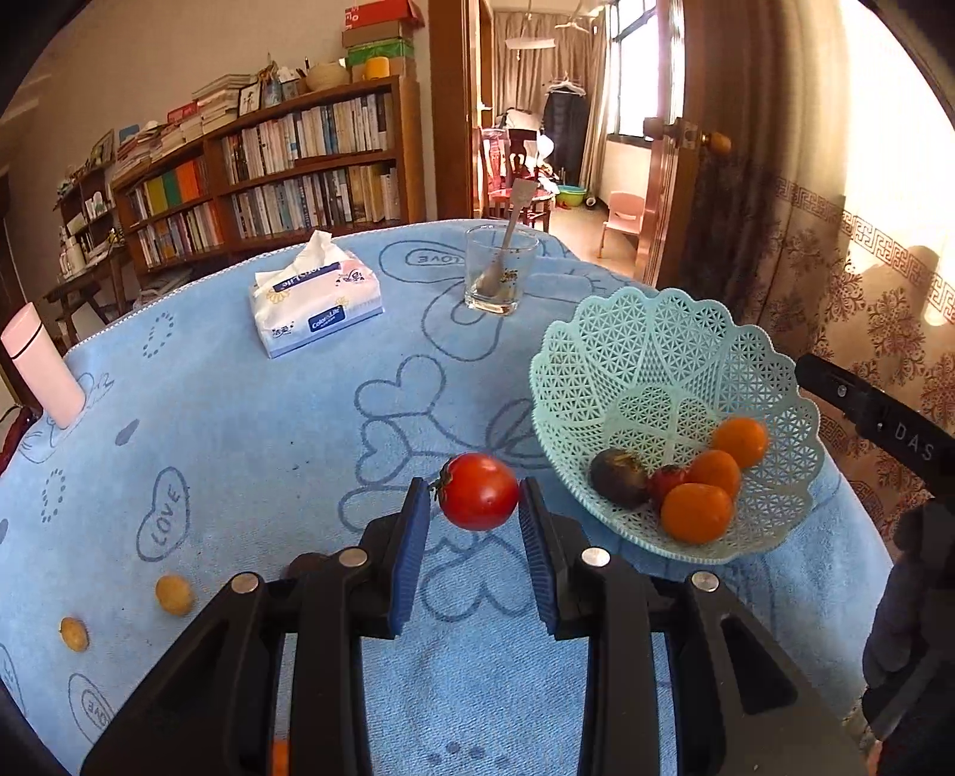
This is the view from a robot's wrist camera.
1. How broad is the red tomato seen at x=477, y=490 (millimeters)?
I'd estimate 27mm.
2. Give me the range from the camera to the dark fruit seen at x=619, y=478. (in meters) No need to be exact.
About 0.19m from the camera.
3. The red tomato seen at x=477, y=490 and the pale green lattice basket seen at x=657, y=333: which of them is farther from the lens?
Looks like the pale green lattice basket.
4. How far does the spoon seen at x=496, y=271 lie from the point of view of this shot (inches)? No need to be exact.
Its depth is about 13in.
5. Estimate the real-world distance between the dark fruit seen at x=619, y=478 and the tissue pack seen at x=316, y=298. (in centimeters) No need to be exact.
29cm
